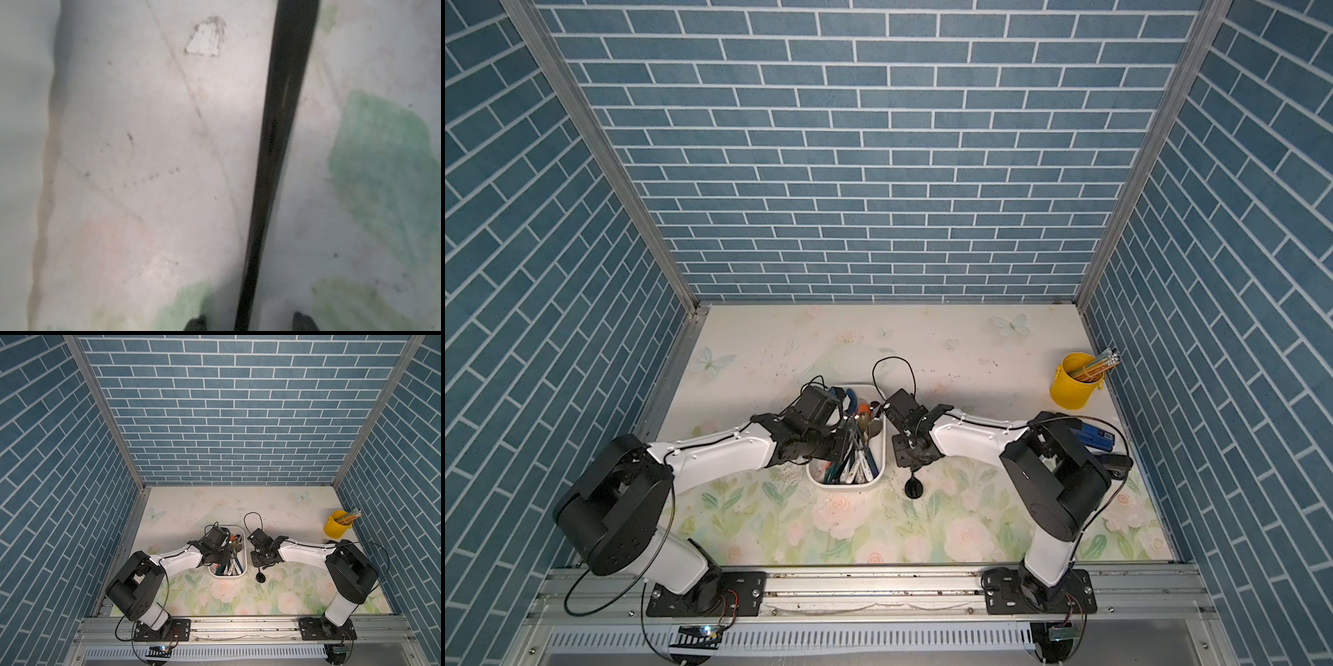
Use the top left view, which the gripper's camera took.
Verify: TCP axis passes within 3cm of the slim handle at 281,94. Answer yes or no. no
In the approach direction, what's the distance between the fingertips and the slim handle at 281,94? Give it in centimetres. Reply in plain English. Roughly 2.1cm ahead of the tips.
